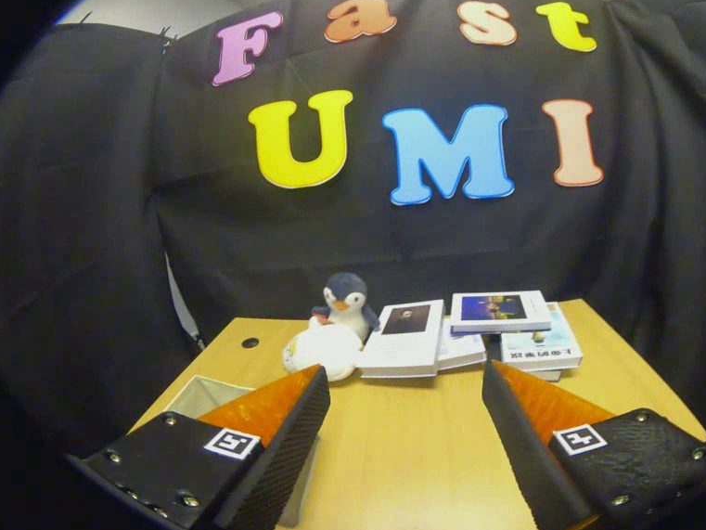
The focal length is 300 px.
### Let me check the distance from the light wooden table near 406,453 to the small grey-and-white plush penguin near 347,302.
Straight line: 40 cm.

### What's the depth to the light wooden table near 406,453?
Its depth is about 41 cm.

### Quick one: the box near 198,394 nearer the lens than the small grey-and-white plush penguin near 347,302?
Yep.

### The white rounded soft toy near 321,354 or the spot at 222,67, farther from camera?
The spot at 222,67 is farther.

### Estimate depth: the spot at 210,388.
I'd estimate 45 cm.

